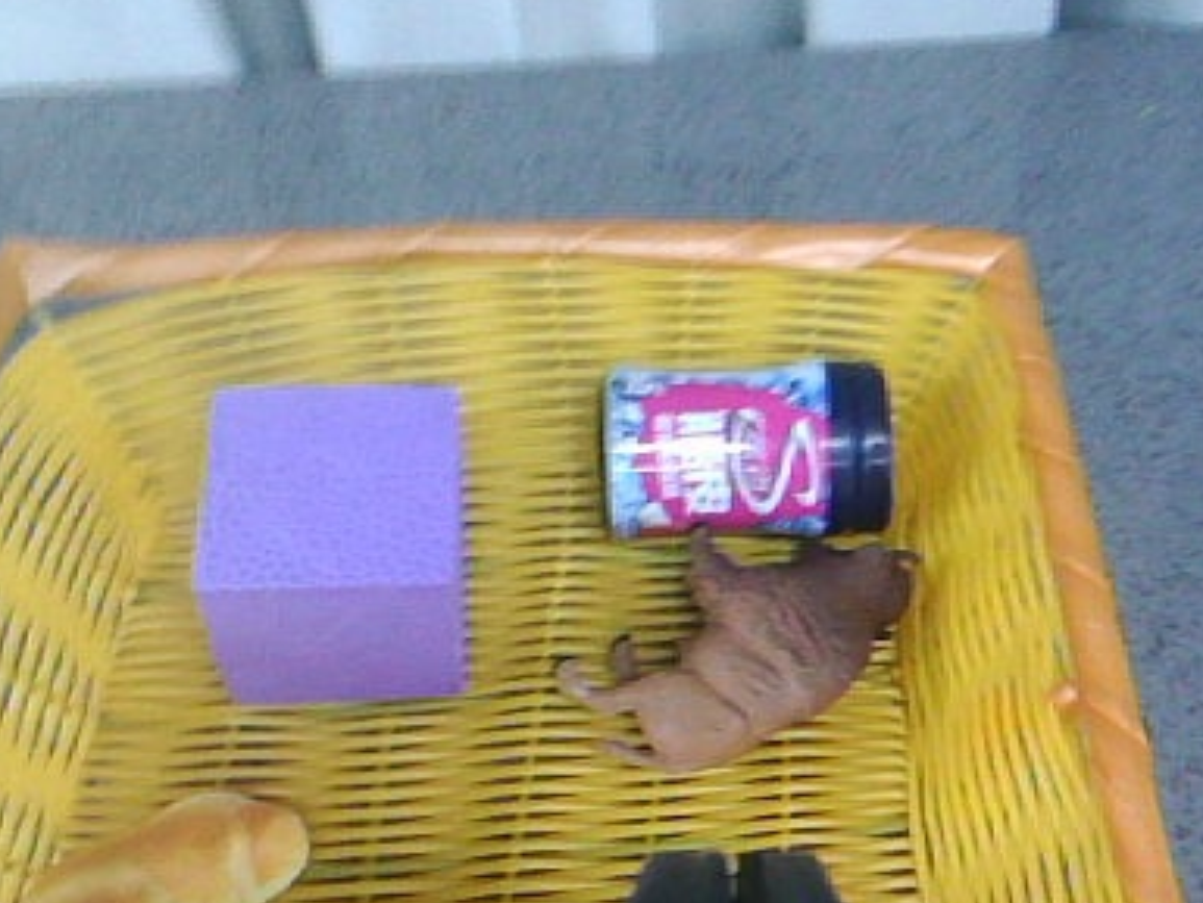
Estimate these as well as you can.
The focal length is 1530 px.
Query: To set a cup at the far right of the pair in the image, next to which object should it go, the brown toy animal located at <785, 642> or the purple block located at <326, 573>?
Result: The brown toy animal.
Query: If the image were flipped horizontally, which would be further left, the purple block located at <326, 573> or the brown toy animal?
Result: The brown toy animal.
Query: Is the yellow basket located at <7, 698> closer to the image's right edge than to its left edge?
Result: No.
